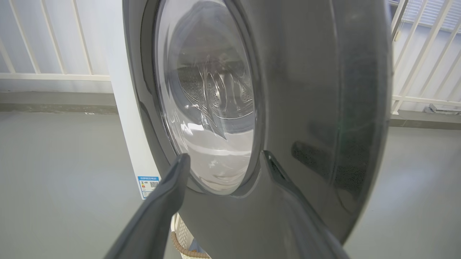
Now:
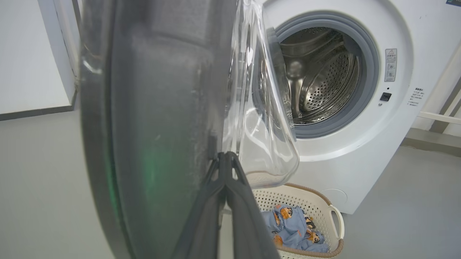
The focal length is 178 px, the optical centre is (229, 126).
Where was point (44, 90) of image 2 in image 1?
out of view
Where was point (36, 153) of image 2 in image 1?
out of view
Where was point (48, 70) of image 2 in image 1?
out of view
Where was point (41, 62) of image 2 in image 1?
out of view
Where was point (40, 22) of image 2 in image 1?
out of view
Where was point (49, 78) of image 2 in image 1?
out of view
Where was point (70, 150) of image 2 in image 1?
out of view
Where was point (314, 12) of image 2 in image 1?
out of view
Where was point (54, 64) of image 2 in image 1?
out of view
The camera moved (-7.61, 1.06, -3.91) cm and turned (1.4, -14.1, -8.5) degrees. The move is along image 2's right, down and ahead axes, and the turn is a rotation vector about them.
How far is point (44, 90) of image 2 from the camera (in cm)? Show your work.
Match in image 1: out of view, so can't triangulate
Estimated depth: about 105.4 cm
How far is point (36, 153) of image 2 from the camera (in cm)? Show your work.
Match in image 1: out of view, so can't triangulate
Estimated depth: about 77.2 cm
